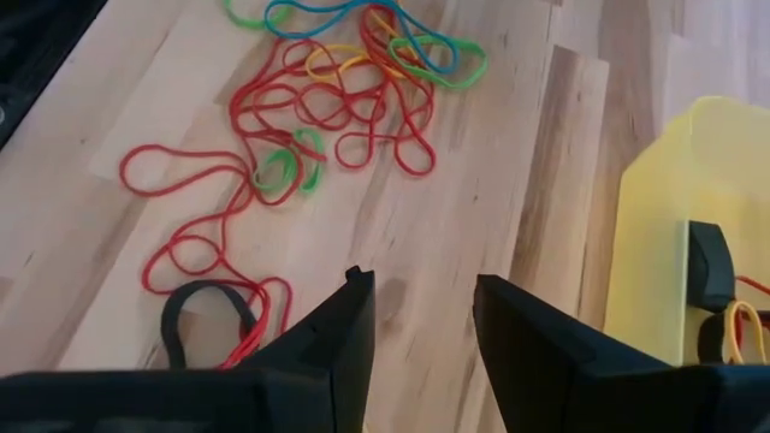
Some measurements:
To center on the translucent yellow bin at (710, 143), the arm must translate right.
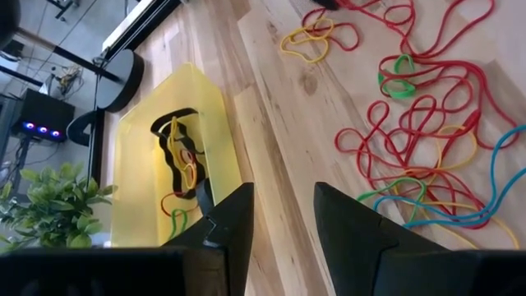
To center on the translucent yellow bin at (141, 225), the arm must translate left.
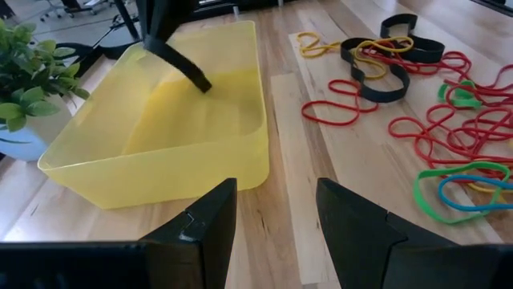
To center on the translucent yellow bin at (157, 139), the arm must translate left.
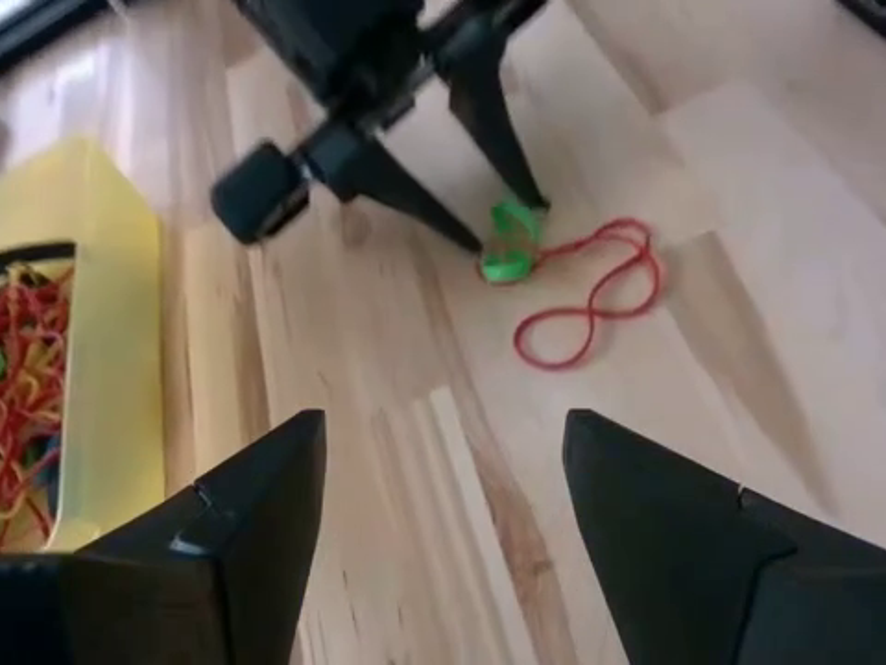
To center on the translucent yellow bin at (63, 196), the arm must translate left.
